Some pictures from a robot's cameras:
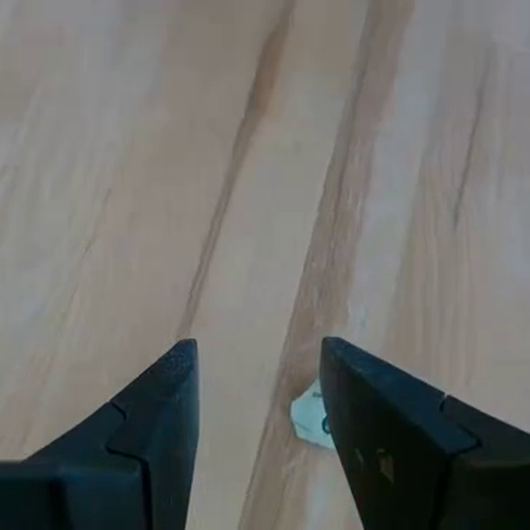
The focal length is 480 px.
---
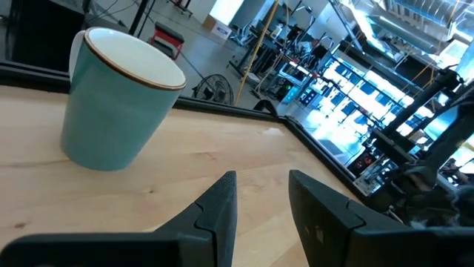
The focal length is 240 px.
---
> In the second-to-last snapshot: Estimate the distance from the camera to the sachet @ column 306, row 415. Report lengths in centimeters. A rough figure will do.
22 cm
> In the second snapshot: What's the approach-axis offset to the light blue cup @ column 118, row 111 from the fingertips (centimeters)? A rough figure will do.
11 cm
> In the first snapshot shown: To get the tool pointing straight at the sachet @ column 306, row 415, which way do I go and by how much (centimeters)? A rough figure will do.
3 cm right, 8 cm down
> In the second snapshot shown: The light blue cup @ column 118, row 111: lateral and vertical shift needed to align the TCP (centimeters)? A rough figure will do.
12 cm left, 0 cm up
